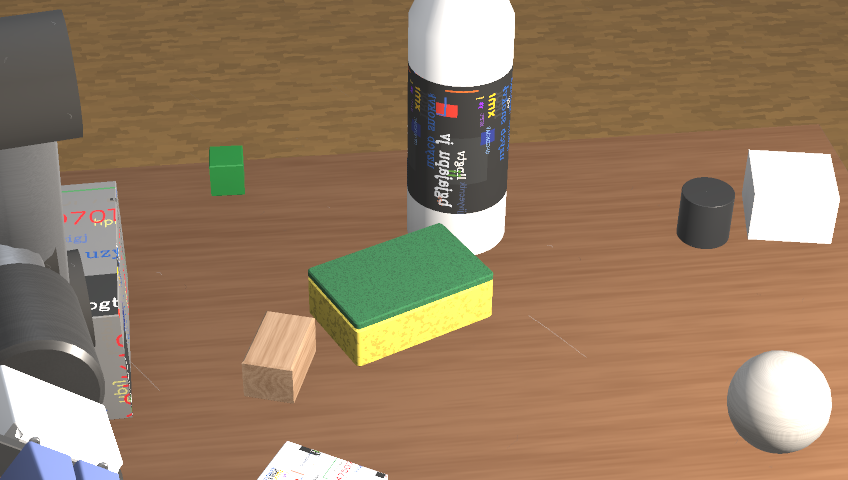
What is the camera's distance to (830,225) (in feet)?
4.081

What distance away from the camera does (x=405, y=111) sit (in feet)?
8.971

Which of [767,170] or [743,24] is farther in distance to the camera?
[743,24]

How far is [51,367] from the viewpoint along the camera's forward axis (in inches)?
28.18

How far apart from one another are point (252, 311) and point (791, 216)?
41.5 centimetres

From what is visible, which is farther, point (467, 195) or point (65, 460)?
point (467, 195)

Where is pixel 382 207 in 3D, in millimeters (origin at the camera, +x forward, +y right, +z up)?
(1286, -33, 26)

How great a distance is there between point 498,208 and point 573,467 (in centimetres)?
24.8

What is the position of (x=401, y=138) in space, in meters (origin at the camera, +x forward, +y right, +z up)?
(2.667, -0.037, 0.166)

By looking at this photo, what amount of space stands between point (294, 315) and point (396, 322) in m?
0.071

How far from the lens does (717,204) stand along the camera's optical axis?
4.022 feet

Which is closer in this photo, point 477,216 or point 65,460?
point 65,460

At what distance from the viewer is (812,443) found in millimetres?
1075

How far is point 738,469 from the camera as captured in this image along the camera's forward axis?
1.055 metres

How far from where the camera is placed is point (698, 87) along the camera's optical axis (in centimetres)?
280.8

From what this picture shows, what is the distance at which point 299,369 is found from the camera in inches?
43.34

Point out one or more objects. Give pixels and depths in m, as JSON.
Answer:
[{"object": "ball", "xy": [779, 402], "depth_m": 1.025}, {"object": "block", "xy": [279, 357], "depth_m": 1.090}]

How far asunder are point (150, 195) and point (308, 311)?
19.7 cm
